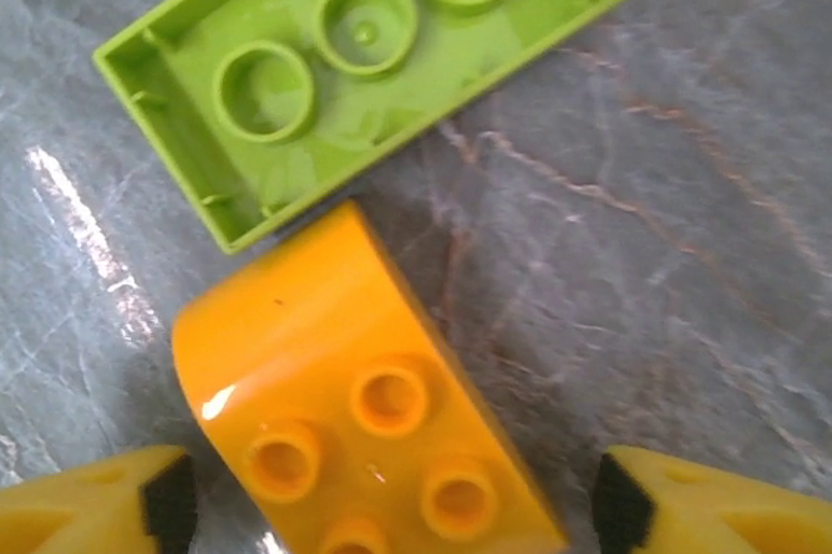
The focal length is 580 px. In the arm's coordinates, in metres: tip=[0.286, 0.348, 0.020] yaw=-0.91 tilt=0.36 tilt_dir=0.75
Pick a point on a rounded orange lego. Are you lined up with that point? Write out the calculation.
Rounded orange lego: at (373, 454)
Going straight down, the gripper lands at: (394, 472)
Gap right in the picture ≈ -0.001 m
Gap up in the picture ≈ 0.011 m
Picture right, in the arm's axes = (cos(yaw), sin(yaw)) = (cos(-0.91), sin(-0.91)) = (0.614, -0.790)
Picture up, in the arm's axes = (-sin(yaw), cos(yaw)) = (0.790, 0.614)
Move = gap right × picture right + gap up × picture up = -0.001 × (0.614, -0.790) + 0.011 × (0.790, 0.614) = (0.008, 0.008) m
Goal = tip + move = (0.286, 0.348) + (0.008, 0.008) = (0.294, 0.356) m
Length of the move = √(0.008² + 0.008²) = 0.011 m
Lined up (within 0.02 m)? 0.011 < 0.02, so yes
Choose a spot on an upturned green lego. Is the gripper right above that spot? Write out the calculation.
Upturned green lego: at (359, 71)
Going straight down, the gripper lands at: (394, 472)
Gap right in the picture ≈ -0.004 m
Gap up in the picture ≈ 0.061 m
Picture right, in the arm's axes = (cos(yaw), sin(yaw)) = (cos(-0.91), sin(-0.91)) = (0.614, -0.790)
Picture up, in the arm's axes = (-sin(yaw), cos(yaw)) = (0.790, 0.614)
Move = gap right × picture right + gap up × picture up = -0.004 × (0.614, -0.790) + 0.061 × (0.790, 0.614) = (0.046, 0.041) m
Goal = tip + move = (0.286, 0.348) + (0.046, 0.041) = (0.332, 0.389) m
Length of the move = √(0.046² + 0.041²) = 0.062 m
Lined up (within 0.02 m)? 0.062 ≥ 0.02, so no
